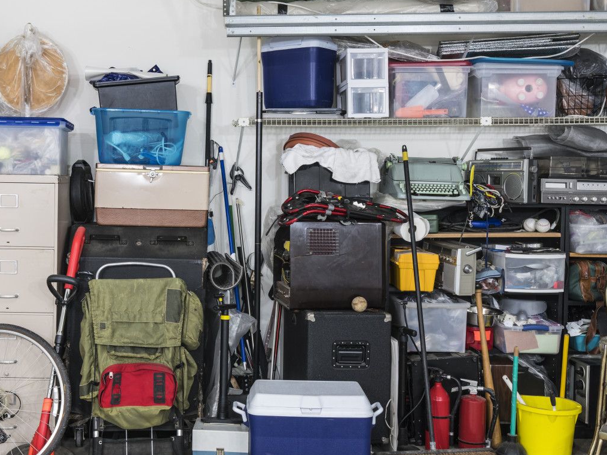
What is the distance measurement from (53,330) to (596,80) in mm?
3266

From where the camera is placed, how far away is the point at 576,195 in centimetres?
393

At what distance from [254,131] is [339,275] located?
113 centimetres

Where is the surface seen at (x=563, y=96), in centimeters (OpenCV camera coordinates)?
(144, -74, 409)

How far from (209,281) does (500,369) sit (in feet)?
5.32

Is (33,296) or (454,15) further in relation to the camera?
(454,15)

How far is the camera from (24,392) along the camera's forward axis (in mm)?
3149

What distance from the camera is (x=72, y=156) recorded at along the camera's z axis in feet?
12.8

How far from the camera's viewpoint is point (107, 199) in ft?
11.0

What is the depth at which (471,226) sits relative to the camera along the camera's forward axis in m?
3.96

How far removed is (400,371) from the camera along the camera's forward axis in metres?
3.55

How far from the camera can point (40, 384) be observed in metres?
3.15

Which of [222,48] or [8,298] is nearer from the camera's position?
[8,298]

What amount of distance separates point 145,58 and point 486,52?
197 centimetres

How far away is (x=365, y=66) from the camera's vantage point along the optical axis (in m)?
3.78

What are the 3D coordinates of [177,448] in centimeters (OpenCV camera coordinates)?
(-58, 101, 307)

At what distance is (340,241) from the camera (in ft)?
11.3

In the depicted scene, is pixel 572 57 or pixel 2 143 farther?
pixel 572 57

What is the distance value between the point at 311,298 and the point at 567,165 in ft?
5.36

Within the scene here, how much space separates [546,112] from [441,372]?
1.55 meters

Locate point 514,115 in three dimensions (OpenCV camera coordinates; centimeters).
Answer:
(114, -62, 397)
